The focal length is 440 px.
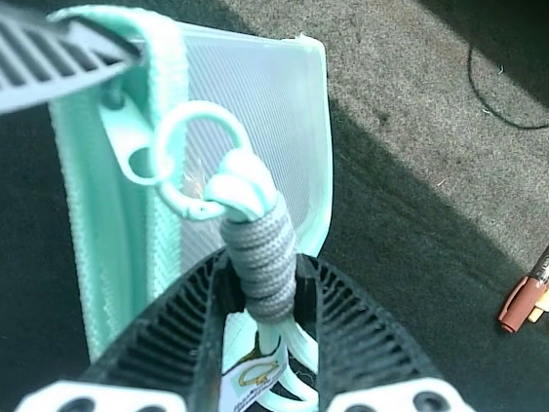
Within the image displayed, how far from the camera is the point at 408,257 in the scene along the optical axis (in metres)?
0.307

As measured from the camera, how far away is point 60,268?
295 millimetres

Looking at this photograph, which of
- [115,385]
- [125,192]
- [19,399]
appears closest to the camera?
[115,385]

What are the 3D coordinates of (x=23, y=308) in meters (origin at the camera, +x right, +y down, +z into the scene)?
(-0.158, 0.065, 0.290)

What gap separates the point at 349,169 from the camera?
31.3 centimetres

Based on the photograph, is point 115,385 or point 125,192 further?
point 125,192

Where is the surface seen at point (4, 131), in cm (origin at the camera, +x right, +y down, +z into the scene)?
(-18.1, -5.0, 30.6)

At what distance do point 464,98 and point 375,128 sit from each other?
2.89 inches

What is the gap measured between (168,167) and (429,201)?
24.6 cm

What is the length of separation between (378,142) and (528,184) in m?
0.116

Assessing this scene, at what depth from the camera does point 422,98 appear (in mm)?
323

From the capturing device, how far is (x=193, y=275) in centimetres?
12.2

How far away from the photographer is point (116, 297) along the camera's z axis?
134mm

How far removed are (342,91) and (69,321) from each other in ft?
0.796

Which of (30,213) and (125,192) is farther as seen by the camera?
(30,213)

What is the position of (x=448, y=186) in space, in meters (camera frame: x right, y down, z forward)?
(0.127, -0.014, 0.314)

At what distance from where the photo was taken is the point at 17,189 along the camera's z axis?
30.0cm

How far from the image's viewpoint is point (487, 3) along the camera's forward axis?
13.26 inches

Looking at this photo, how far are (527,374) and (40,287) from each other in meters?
0.332

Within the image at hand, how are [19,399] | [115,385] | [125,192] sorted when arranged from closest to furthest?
[115,385] → [125,192] → [19,399]

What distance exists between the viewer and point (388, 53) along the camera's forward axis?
0.327 metres

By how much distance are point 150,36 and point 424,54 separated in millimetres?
266

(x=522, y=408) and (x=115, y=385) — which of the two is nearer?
(x=115, y=385)
